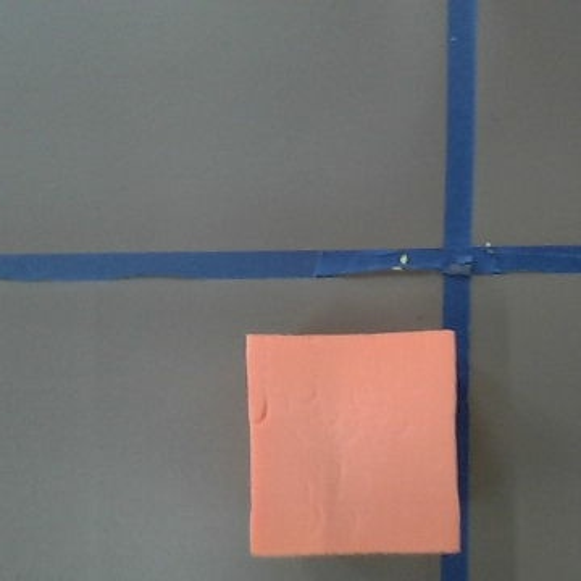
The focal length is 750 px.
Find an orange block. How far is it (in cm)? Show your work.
Pixel: (349, 412)
Opposite edges: (350, 334), (355, 552)
Span in the image = √((355 - 350)² + (552 - 334)²) = 218 px
True span ≈ 6.3 cm
Distance = focal length · true span / span in the image = 750 · 6.3 / 218 = 21.7 cm
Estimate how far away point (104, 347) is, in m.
0.26
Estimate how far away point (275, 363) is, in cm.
21.7
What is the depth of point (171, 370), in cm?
26.3
